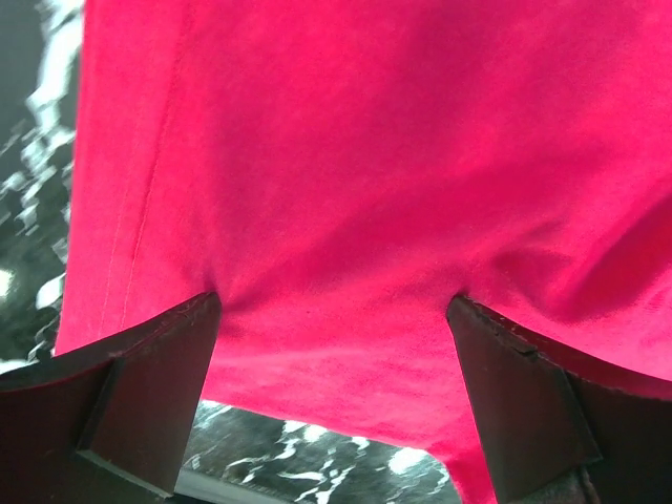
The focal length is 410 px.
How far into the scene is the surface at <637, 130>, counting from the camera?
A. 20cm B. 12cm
B
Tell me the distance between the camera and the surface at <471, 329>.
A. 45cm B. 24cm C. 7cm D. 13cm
D
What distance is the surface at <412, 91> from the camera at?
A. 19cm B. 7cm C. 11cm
C
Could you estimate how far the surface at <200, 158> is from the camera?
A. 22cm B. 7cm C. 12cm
C
